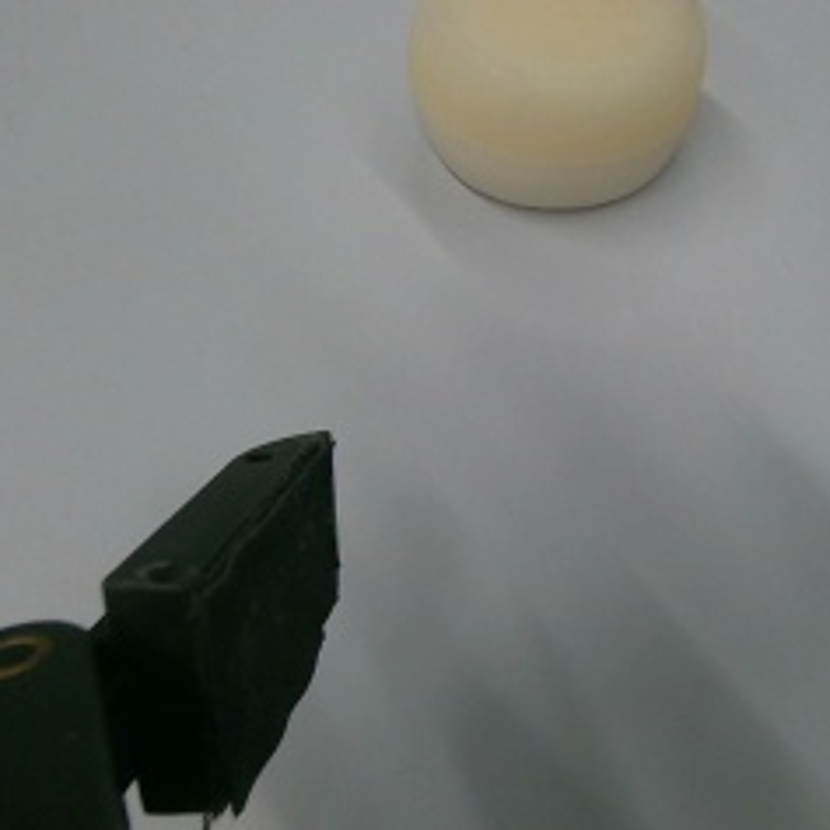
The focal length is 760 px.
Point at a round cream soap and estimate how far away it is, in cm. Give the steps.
Pixel: (555, 78)
Edges: (418, 105), (695, 105)
Span in the image = 695 - 418 = 277 px
Actual span ≈ 5.9 cm
Distance from the camera = focal length · actual span / span in the image = 760 · 5.9 / 277 = 16.2 cm
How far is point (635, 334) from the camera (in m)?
0.160
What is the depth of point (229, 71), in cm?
19.5
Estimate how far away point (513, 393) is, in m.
0.152
